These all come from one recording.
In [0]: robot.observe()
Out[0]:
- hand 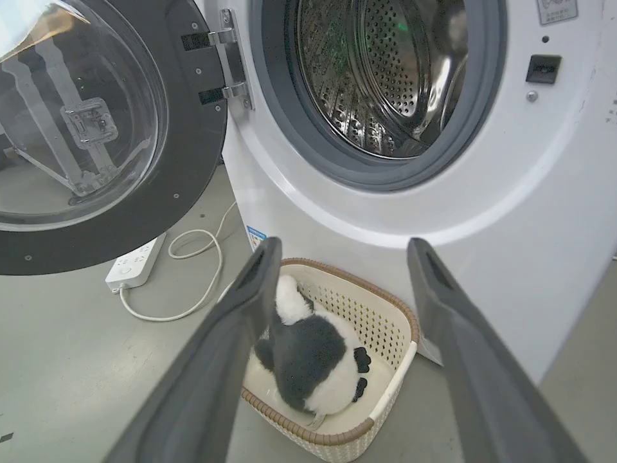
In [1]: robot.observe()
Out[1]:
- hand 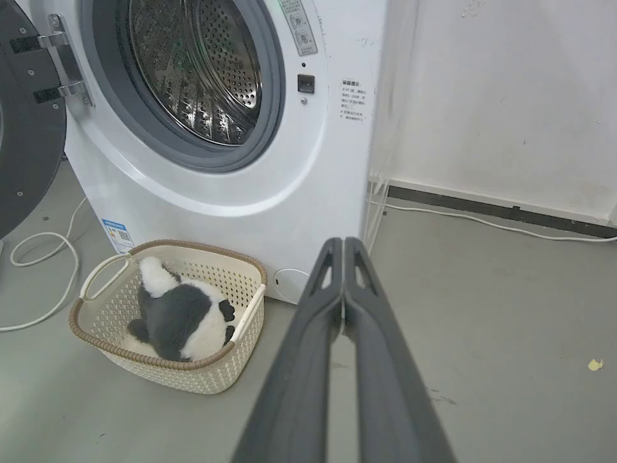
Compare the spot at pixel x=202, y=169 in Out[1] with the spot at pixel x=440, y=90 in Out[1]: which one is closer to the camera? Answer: The spot at pixel x=202, y=169 in Out[1]
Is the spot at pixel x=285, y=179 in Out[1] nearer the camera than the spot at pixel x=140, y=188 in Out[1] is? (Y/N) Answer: Y
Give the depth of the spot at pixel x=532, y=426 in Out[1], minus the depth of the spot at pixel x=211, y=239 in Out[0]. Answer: -17.9 in
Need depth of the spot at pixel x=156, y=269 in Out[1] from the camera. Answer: ~24.6 in
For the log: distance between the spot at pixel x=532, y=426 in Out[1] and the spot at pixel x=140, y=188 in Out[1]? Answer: ~32.9 in
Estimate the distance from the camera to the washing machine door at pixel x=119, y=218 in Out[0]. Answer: ~19.1 in
